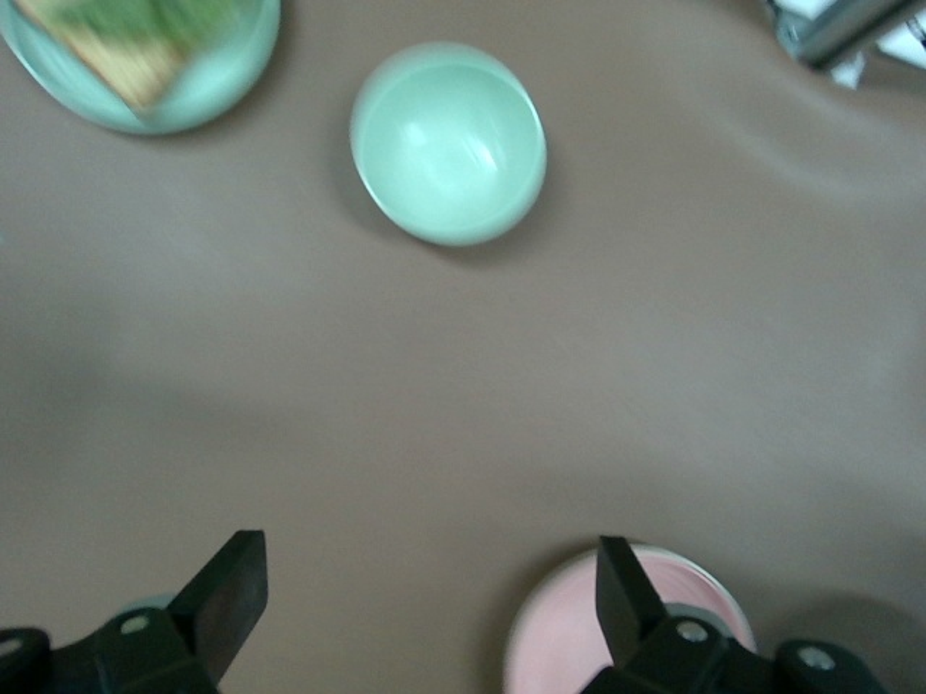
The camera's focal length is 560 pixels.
What's the distance to the green bowl from the camera position? Answer in a sentence. The estimated depth of the green bowl from the camera is 43.8 centimeters.
What's the distance to the light blue plate near [226, 71] from the camera position? Answer in a sentence. The estimated depth of the light blue plate near [226, 71] from the camera is 42.7 centimeters.
need width of the green bowl
Answer in a sentence. The true width of the green bowl is 13.4 centimeters.
